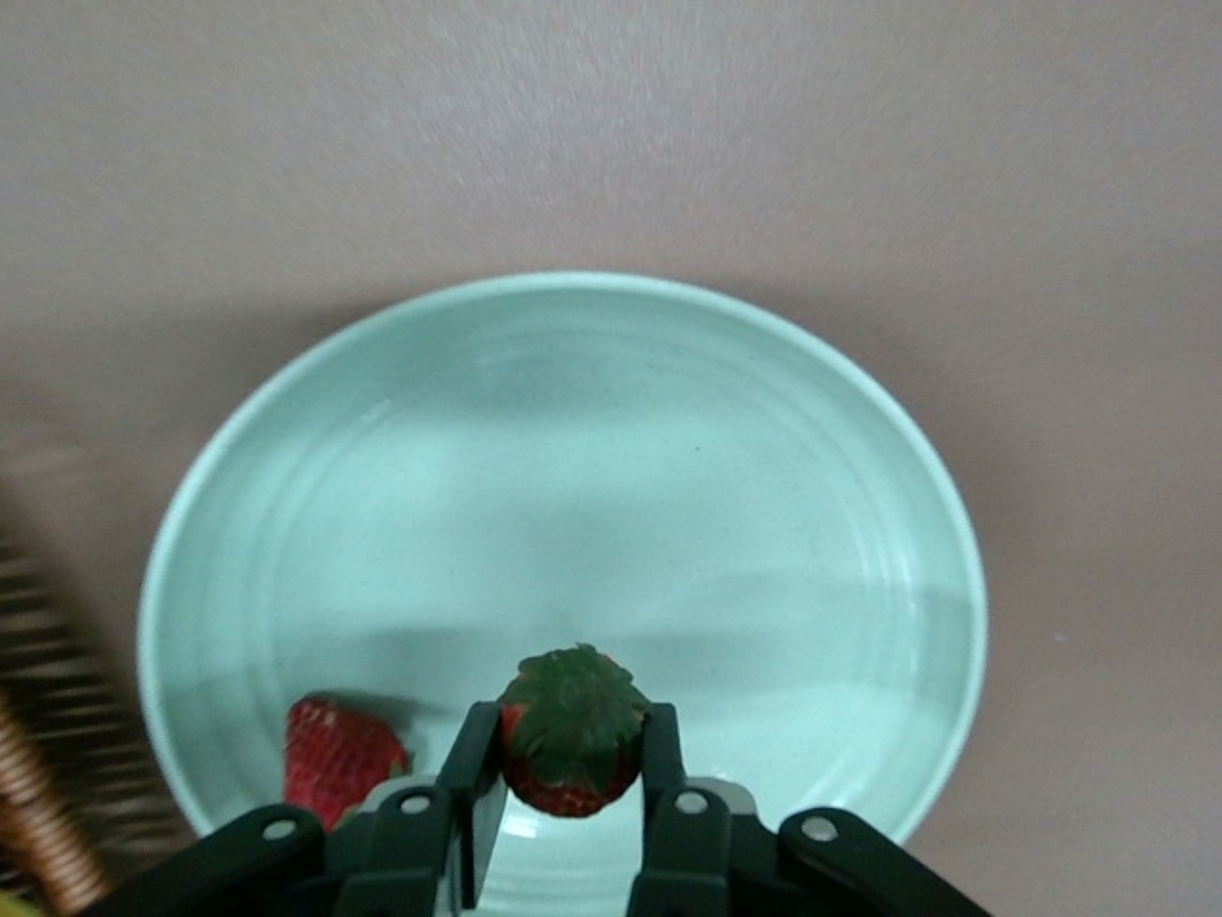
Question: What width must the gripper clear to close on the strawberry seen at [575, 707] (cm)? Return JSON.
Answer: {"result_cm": 2.7}

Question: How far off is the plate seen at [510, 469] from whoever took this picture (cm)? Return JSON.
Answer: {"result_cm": 18.1}

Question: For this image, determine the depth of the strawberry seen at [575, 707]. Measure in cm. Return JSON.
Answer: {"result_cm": 14.4}

